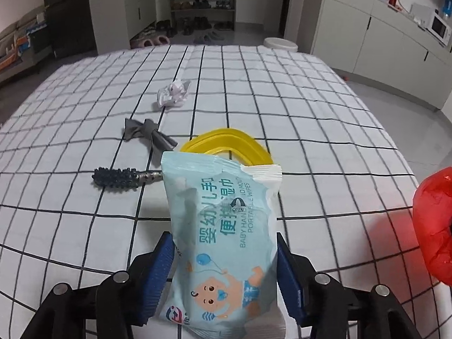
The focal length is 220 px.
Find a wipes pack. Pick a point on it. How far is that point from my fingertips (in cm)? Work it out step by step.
Where the fingertips would meet: at (221, 238), depth: about 13.1 cm
Wipes pack: at (225, 242), depth: about 9.8 cm
Forward = object depth - fingertip depth = 9.8 - 13.1 = -3.3 cm
Right of the fingertips: about 0.2 cm
Down from the fingertips: about -0.7 cm
Straight-line distance = sqrt(forward^2 + right^2 + down^2) = sqrt((-3.3)^2 + 0.2^2 + (-0.7)^2) = 3.4 cm
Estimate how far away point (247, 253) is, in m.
0.098
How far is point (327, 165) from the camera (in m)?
0.201
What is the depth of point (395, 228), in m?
0.156
